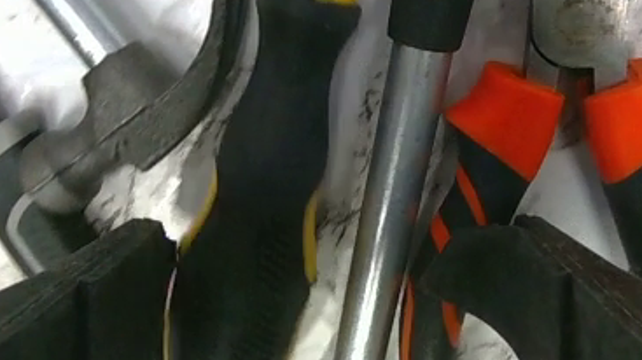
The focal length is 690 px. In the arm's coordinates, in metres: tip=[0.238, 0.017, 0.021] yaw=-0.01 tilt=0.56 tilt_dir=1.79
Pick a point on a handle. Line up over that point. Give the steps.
Handle: pixel (641, 124)
Going straight down, the gripper lands at: (335, 235)
Gap right in the picture ≈ 0.059 m
Gap up in the picture ≈ 0.030 m
Picture right, in the arm's axes = (cos(yaw), sin(yaw)) = (cos(-0.01), sin(-0.01)) = (1.000, -0.010)
Picture up, in the arm's axes = (-sin(yaw), cos(yaw)) = (0.010, 1.000)
Move = gap right × picture right + gap up × picture up = 0.059 × (1.000, -0.010) + 0.030 × (0.010, 1.000) = (0.059, 0.029) m
Target = tip + move = (0.238, 0.017) + (0.059, 0.029) = (0.297, 0.046) m
Distance to move = √(0.059² + 0.029²) = 0.066 m
Lined up before moving (within 0.02 m)? 0.066 ≥ 0.02, so no
